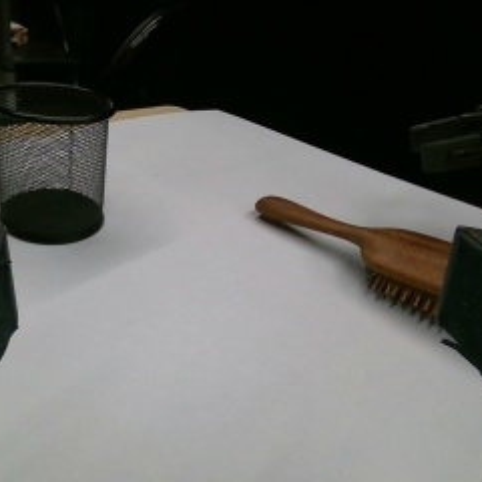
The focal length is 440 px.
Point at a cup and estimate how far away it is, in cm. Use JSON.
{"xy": [49, 159], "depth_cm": 29.3}
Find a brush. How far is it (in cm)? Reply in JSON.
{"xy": [376, 246], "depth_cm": 34.6}
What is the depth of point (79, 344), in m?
0.251
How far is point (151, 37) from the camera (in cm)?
84.9
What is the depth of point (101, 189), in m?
0.343
